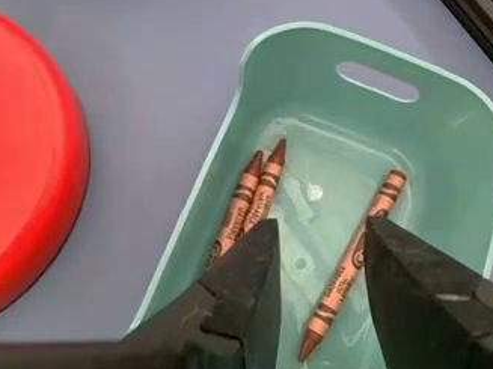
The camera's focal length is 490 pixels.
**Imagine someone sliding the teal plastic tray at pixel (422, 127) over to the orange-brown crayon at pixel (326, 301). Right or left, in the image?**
left

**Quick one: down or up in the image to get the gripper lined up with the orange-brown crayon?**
down

